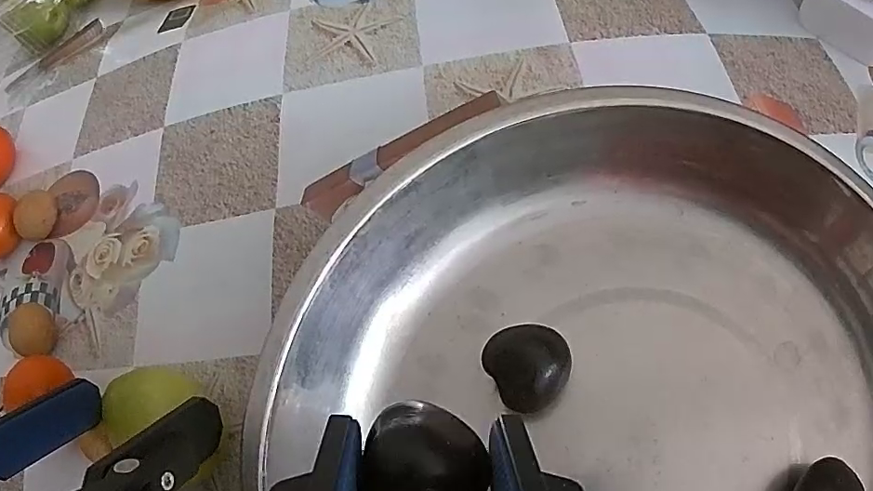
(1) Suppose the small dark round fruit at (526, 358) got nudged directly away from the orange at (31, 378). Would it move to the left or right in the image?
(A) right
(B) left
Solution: A
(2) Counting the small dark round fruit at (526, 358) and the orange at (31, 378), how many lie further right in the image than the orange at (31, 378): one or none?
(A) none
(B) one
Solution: B
